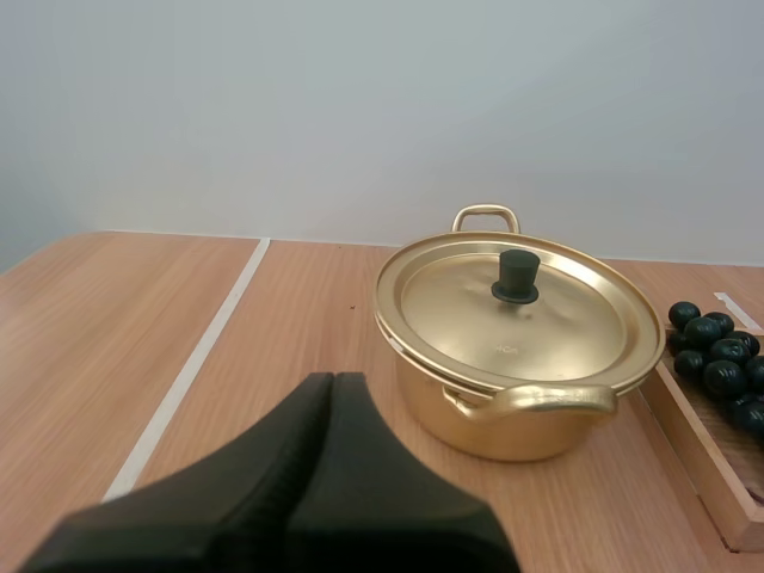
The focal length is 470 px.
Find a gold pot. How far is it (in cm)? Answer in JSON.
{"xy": [513, 418], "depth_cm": 21.0}
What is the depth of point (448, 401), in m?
0.237
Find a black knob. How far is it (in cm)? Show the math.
Position in the image: (516, 276)
Endpoints: (513, 303), (517, 249)
Apparent span = sqrt((517 - 513)^2 + (303 - 249)^2) = 54 px
Actual span ≈ 3.3 cm
Distance from the camera = focal length * actual span / apparent span = 470 * 3.3 / 54 = 28.7 cm
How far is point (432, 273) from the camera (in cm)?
31.3
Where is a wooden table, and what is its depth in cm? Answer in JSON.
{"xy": [97, 322], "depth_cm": 36.8}
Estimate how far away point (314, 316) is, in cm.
38.6
